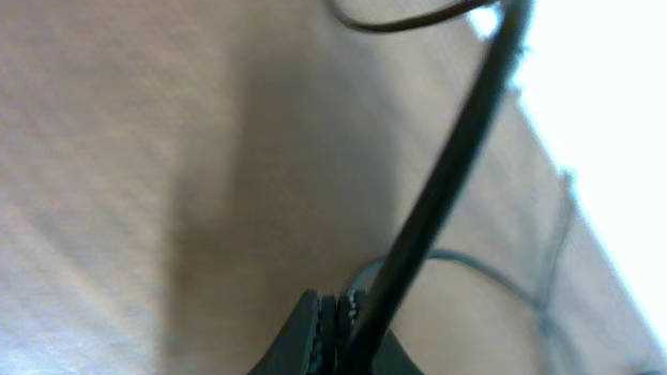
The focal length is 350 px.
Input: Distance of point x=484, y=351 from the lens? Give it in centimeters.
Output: 20.9 centimeters
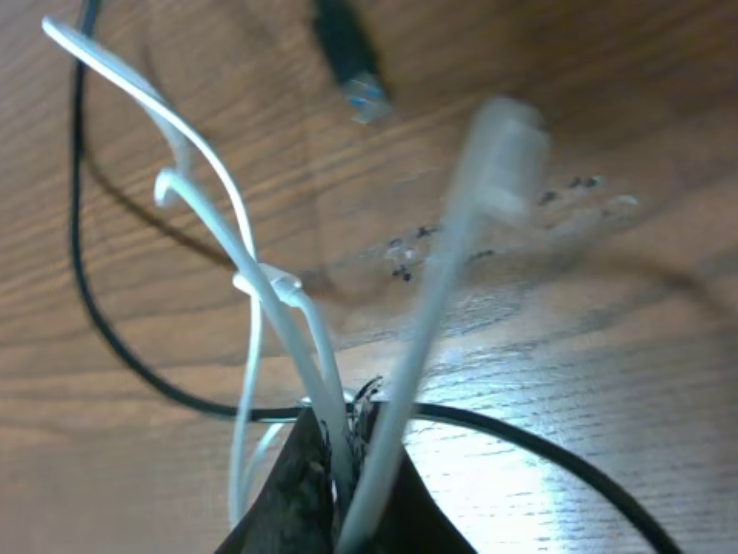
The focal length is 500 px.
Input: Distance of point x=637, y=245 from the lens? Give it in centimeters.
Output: 15.8 centimeters
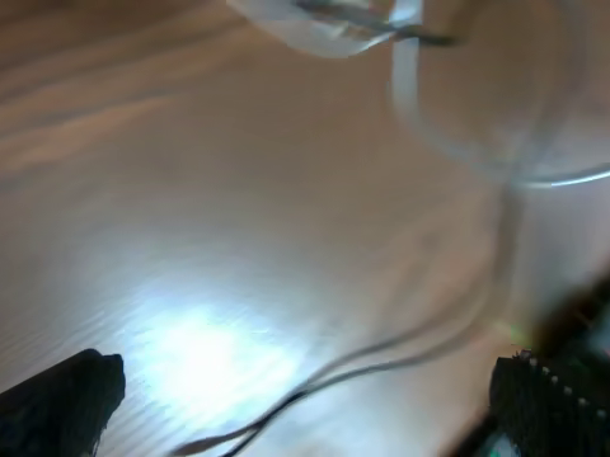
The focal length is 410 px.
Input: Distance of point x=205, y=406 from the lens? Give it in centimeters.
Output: 25.9 centimeters
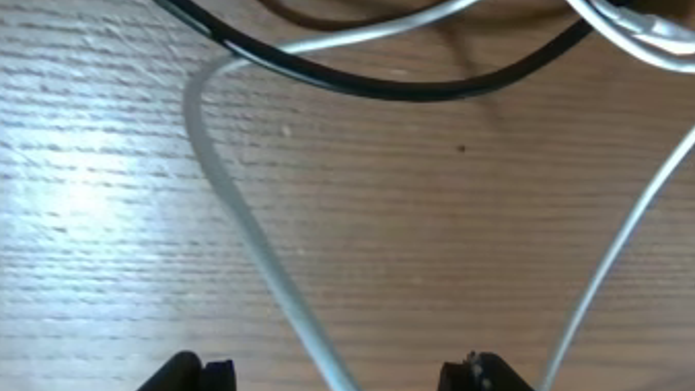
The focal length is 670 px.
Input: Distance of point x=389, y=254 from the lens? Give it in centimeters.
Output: 21.0 centimeters
